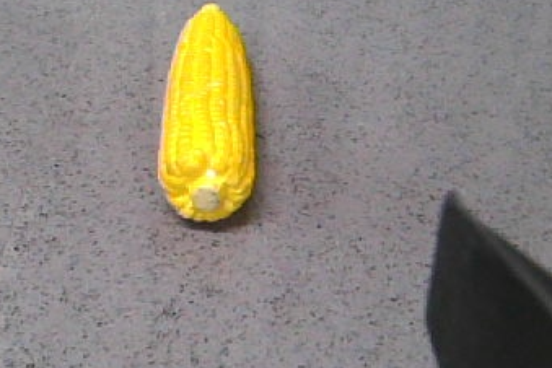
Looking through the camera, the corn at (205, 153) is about 15.1 inches away.
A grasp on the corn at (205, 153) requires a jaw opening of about 1.9 inches.
